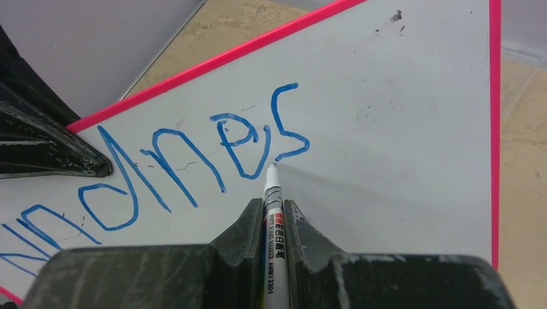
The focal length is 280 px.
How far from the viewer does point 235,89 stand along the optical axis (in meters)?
0.165

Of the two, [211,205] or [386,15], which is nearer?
[386,15]

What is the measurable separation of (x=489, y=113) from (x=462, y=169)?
4.2 centimetres

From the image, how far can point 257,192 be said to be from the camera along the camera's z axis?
199 millimetres

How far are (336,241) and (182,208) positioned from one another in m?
0.123

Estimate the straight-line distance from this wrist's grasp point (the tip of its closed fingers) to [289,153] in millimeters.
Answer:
49

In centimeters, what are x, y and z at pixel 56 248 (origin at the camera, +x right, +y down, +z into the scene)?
(-17.5, 7.0, 21.7)

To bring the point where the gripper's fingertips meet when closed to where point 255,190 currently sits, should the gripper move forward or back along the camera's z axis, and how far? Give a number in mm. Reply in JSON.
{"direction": "forward", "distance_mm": 50}

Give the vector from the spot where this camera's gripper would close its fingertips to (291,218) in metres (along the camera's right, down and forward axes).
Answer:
(0.007, -0.003, -0.038)

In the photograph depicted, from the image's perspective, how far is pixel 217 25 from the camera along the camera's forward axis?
0.595 metres

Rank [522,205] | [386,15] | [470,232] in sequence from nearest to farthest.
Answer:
[386,15]
[470,232]
[522,205]

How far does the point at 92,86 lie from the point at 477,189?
0.684m

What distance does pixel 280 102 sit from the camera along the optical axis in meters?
0.170

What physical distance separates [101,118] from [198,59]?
442 mm

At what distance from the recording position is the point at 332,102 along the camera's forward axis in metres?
0.171

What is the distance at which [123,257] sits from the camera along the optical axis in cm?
3.5

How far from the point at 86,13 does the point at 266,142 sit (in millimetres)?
559

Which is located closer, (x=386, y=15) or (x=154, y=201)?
(x=386, y=15)

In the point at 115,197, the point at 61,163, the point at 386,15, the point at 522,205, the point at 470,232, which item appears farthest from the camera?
the point at 522,205

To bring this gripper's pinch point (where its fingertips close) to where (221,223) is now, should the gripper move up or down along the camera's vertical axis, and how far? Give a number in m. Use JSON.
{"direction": "down", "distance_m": 0.023}

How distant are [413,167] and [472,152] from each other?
1.60 inches

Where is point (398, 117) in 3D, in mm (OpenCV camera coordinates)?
(76, -26, 177)

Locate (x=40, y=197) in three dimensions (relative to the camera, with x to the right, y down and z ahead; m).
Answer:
(-0.168, 0.028, 0.195)

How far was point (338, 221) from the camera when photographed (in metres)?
0.215

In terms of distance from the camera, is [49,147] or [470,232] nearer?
[49,147]

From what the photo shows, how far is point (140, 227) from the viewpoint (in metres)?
0.210

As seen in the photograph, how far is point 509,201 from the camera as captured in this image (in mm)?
314
